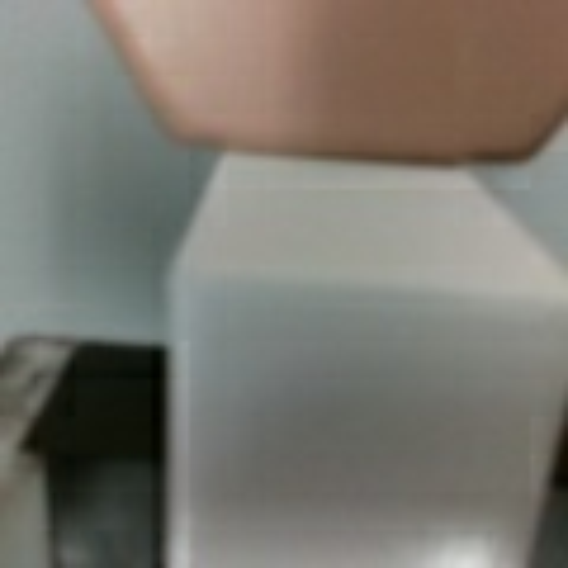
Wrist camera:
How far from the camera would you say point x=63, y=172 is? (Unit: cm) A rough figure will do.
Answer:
About 17 cm.
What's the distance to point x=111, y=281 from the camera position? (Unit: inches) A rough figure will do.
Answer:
About 7 in.
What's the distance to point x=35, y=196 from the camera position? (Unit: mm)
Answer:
About 171 mm.
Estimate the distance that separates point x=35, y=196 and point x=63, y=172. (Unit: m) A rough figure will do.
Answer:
About 0.01 m.
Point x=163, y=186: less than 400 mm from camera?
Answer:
Yes.
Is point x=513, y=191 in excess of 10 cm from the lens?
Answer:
Yes.
